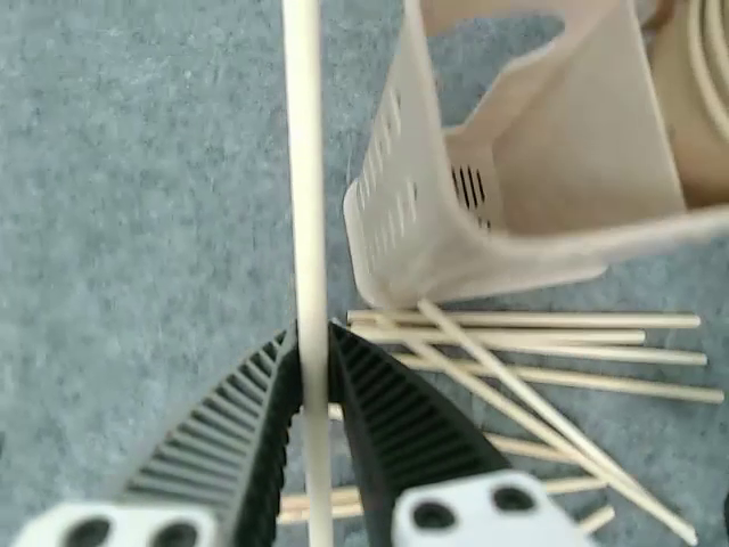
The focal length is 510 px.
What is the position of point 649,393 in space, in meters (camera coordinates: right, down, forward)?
(0.145, 0.059, 0.262)

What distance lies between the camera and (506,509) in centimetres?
7.6

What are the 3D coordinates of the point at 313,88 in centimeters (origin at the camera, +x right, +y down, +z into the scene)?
(-1.0, -3.6, 9.7)

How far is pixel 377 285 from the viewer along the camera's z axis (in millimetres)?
255

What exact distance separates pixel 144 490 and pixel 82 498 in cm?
19.8

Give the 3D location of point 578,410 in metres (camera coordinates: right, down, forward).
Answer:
(0.107, 0.067, 0.258)

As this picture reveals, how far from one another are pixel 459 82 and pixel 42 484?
0.295 metres

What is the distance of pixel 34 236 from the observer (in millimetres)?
261

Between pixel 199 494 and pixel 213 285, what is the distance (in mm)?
189

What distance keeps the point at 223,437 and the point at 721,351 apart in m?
0.274

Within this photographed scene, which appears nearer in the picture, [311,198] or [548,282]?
[311,198]

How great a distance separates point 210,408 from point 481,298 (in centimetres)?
18.7

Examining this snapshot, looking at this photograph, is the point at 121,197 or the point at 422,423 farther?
the point at 121,197

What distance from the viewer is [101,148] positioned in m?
0.272

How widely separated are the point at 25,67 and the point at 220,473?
292mm

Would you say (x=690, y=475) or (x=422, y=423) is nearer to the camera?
(x=422, y=423)

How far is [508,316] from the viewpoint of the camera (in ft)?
0.858

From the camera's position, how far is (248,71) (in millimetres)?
287

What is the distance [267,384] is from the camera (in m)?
0.105

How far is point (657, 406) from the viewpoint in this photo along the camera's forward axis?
0.262 metres

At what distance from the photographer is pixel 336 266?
26.5 cm
